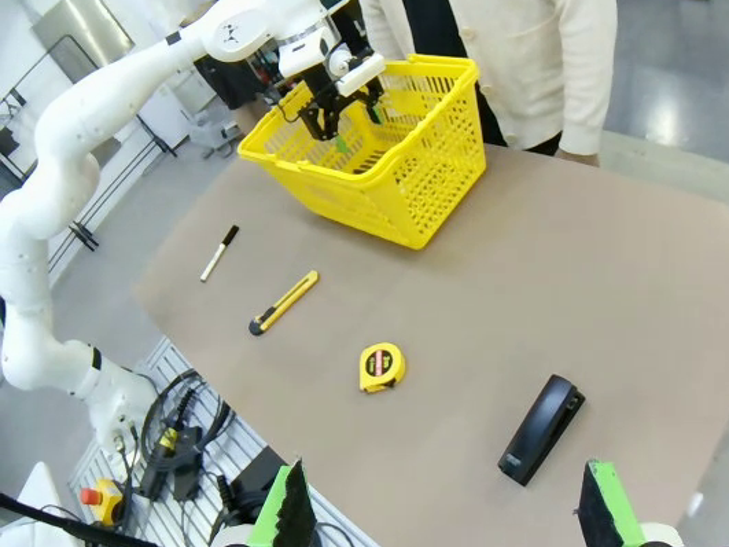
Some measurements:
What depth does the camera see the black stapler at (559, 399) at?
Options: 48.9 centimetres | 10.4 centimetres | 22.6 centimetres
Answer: 48.9 centimetres
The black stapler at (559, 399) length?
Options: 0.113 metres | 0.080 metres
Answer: 0.113 metres
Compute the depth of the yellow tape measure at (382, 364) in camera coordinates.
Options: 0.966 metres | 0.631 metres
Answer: 0.631 metres
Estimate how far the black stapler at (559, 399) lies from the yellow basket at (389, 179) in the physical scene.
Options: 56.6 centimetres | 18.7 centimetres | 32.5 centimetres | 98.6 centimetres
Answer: 32.5 centimetres
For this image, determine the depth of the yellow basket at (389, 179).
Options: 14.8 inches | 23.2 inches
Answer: 23.2 inches
